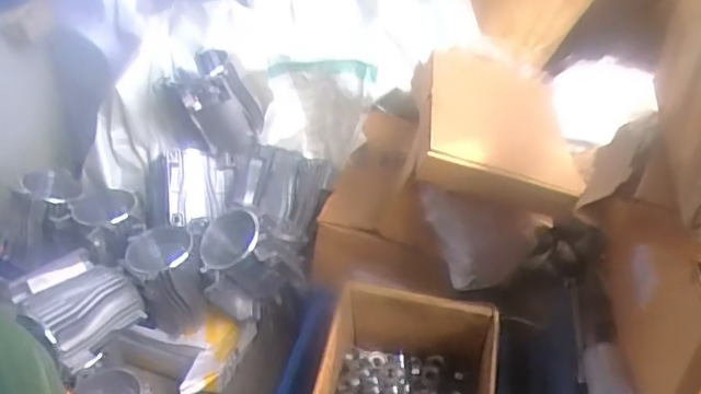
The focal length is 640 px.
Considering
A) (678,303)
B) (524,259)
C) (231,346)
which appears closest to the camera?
(678,303)

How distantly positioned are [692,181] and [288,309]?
23.92 inches

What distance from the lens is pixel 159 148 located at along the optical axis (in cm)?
91.6

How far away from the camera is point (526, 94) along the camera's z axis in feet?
3.150

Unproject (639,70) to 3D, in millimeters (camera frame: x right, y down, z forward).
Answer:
(650, -285, 1441)

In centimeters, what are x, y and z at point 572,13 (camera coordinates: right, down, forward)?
(49.6, -41.0, 143.1)

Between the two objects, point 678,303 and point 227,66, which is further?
point 227,66

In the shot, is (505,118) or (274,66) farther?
(505,118)

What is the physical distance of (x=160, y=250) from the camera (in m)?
0.855

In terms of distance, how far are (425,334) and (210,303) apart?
0.283 metres

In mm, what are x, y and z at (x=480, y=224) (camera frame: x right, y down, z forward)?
(162, 35, 798)

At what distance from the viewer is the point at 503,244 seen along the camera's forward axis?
0.813 metres

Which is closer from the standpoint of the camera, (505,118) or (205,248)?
(205,248)

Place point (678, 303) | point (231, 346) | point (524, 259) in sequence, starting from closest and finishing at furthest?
point (678, 303)
point (524, 259)
point (231, 346)

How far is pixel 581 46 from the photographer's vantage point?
1.547m

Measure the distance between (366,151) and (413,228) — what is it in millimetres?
233

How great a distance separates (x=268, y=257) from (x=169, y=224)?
154mm

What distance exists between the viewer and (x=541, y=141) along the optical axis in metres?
1.012

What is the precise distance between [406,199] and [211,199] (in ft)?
0.989

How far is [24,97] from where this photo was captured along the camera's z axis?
0.943 metres

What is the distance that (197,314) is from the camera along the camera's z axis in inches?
34.10

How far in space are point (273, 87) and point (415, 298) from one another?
1.193ft

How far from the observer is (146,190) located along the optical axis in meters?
0.913
